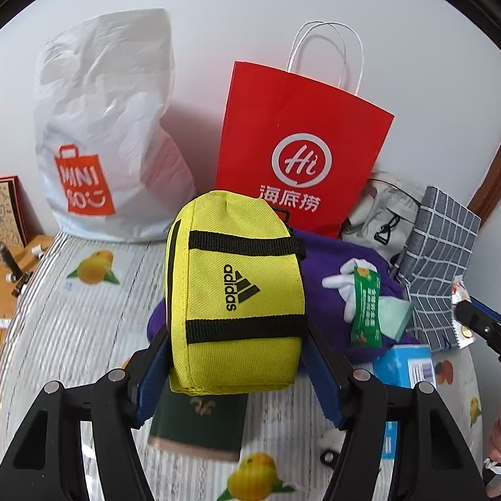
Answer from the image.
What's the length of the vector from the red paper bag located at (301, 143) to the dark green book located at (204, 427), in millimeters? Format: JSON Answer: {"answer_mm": 335}
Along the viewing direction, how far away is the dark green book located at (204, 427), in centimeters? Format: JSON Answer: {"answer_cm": 16.3}
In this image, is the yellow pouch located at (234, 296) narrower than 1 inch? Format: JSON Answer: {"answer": false}
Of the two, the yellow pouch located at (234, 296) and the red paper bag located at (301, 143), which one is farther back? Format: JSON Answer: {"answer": "red paper bag"}
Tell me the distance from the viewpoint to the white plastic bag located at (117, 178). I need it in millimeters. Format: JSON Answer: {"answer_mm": 226}
